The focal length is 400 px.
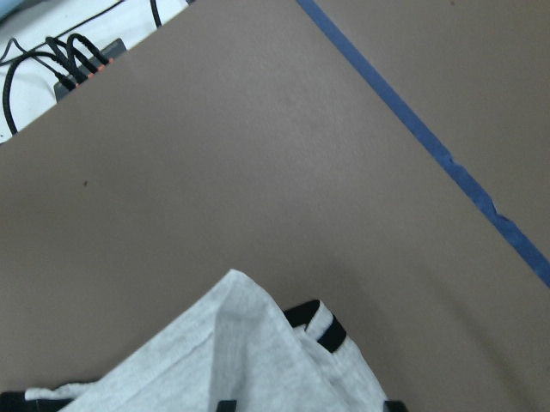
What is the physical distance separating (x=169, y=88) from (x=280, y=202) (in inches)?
5.00

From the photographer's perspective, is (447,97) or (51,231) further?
(51,231)

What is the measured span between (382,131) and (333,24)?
0.295 feet

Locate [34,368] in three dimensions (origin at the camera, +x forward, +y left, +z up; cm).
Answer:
(27.5, 16.8, -11.4)

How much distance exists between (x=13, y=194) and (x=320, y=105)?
247 millimetres

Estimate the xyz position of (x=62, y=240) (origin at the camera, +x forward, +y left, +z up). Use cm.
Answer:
(29.2, 15.7, -2.7)

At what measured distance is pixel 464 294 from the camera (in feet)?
0.750

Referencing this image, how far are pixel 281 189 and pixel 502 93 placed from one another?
0.151 m

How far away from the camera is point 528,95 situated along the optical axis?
0.803 feet

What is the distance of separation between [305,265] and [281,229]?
28 mm

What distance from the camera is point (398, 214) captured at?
24.6 cm

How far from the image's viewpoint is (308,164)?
0.264 m

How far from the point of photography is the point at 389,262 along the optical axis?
9.46 inches

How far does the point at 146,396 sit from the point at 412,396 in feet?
0.486

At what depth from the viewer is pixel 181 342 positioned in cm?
21.8

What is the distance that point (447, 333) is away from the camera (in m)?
0.226

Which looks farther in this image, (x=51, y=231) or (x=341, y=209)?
(x=51, y=231)

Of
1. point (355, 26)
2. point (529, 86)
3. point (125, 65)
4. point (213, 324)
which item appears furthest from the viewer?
point (125, 65)

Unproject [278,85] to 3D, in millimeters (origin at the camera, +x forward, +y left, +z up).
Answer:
(282, -2, 85)

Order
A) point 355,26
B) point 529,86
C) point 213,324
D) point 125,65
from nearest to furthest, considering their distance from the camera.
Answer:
1. point 213,324
2. point 529,86
3. point 355,26
4. point 125,65

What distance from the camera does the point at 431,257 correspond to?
9.31 inches

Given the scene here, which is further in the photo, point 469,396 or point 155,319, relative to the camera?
point 155,319

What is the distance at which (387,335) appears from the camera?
232 mm
